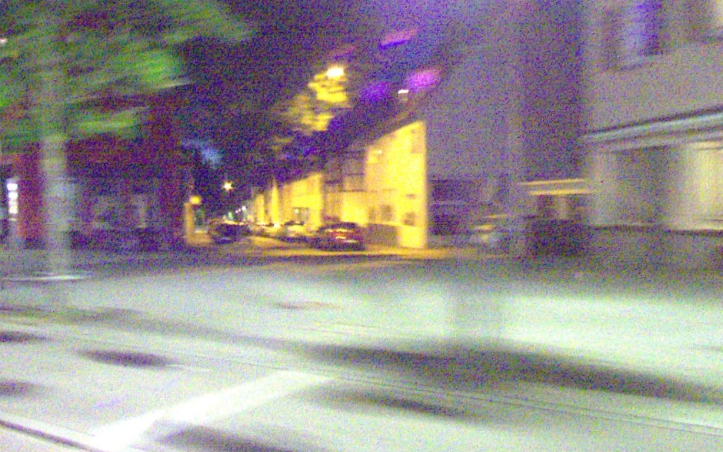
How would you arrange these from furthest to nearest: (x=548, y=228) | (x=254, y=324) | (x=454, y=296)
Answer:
(x=548, y=228) → (x=454, y=296) → (x=254, y=324)

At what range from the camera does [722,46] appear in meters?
16.3

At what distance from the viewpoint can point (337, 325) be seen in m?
8.98

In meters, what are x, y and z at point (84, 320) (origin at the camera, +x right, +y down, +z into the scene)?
(-3.50, 1.17, 9.33)

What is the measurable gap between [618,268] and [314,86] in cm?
1612

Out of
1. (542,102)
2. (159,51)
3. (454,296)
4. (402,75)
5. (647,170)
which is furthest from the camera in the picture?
(402,75)

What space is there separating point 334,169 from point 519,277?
4559 cm

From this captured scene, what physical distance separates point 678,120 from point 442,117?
1946 centimetres

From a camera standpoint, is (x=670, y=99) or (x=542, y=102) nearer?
(x=670, y=99)

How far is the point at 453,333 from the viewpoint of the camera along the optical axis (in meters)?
8.42

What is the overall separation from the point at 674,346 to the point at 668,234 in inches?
480

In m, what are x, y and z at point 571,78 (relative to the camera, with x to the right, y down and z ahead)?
(9.54, -6.69, 37.48)

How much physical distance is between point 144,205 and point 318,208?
114 feet

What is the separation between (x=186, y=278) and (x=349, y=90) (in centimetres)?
1757

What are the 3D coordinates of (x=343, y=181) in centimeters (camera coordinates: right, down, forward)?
(-145, -314, 5604)

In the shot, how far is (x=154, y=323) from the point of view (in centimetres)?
912

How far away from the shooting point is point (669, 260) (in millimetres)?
17602

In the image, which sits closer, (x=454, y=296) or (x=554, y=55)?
(x=454, y=296)

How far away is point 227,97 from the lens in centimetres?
3289

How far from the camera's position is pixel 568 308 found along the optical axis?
33.1 feet

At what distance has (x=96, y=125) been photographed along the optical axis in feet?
36.3

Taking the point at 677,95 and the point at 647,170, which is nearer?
the point at 677,95

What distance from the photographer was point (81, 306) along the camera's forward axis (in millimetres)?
10310
